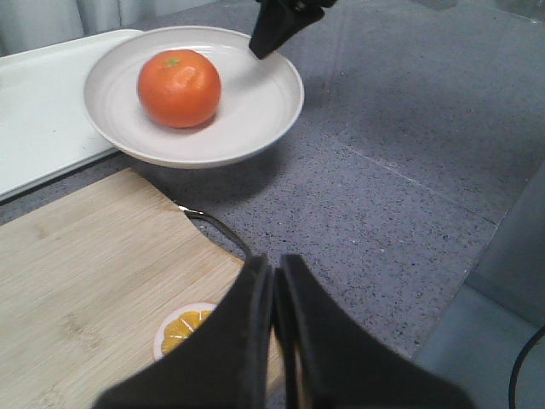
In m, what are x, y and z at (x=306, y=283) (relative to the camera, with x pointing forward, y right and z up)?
(0.101, 0.008, -0.024)

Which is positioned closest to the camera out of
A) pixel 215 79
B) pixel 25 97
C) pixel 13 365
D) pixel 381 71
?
pixel 13 365

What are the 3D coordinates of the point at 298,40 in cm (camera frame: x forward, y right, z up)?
(71.1, 4.3, 24.6)

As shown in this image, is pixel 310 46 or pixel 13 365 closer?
pixel 13 365

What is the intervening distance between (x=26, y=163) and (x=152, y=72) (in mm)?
167

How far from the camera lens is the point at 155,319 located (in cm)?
28.5

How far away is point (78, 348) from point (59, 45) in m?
0.48

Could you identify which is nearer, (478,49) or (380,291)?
(380,291)

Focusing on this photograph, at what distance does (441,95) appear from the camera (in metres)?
0.60

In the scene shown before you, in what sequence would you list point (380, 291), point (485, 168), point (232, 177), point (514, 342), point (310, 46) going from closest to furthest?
1. point (380, 291)
2. point (232, 177)
3. point (485, 168)
4. point (310, 46)
5. point (514, 342)

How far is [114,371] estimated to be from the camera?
0.26 metres

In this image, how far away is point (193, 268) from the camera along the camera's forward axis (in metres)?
0.32

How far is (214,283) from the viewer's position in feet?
1.01

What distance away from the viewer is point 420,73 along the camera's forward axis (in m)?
0.65

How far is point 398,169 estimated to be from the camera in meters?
0.46

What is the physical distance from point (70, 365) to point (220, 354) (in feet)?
0.78

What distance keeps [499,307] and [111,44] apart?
1.27 metres

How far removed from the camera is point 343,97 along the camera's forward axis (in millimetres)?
570

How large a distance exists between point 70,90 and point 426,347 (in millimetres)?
485

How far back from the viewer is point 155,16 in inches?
30.01

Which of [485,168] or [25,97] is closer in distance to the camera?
[485,168]

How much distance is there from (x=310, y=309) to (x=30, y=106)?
509 mm

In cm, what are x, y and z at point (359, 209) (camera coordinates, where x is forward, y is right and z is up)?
(40.4, 8.4, -2.3)
